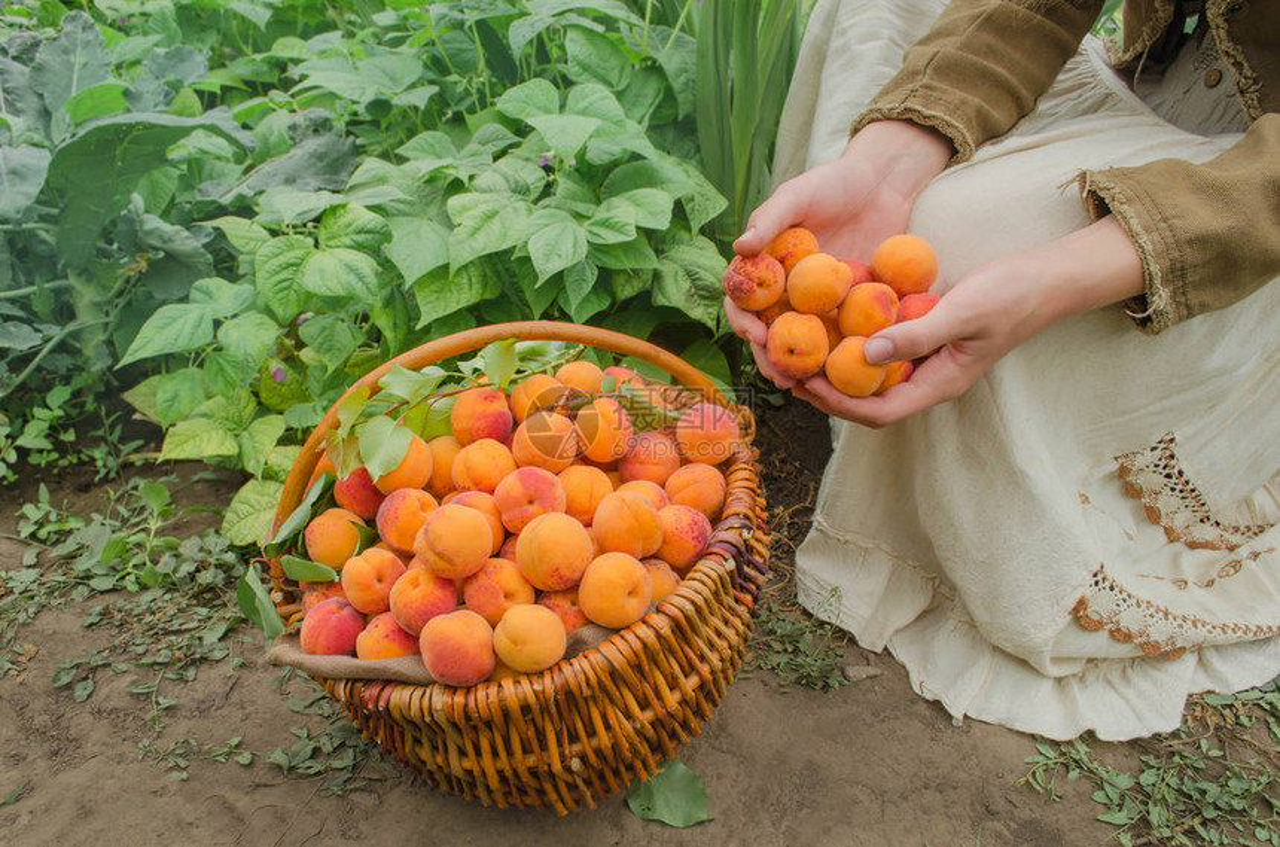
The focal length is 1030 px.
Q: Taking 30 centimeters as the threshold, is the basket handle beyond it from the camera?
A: yes
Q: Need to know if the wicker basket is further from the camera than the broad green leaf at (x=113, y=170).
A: no
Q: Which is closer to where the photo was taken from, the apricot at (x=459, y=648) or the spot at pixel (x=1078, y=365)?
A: the apricot at (x=459, y=648)
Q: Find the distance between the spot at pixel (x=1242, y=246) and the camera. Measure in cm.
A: 65.1 centimeters
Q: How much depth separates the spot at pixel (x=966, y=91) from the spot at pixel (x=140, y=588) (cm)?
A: 12.4 centimeters
